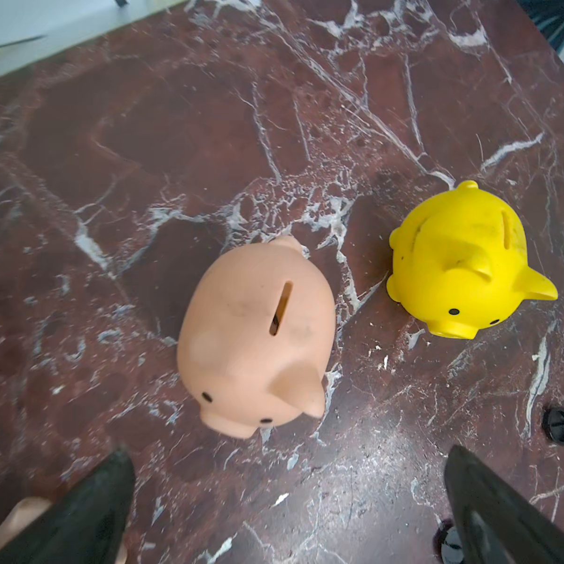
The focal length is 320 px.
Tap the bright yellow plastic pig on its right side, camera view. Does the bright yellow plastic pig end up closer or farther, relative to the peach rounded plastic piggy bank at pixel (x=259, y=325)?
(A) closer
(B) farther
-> A
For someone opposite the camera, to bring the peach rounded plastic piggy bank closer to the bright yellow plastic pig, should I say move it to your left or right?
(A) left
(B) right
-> A
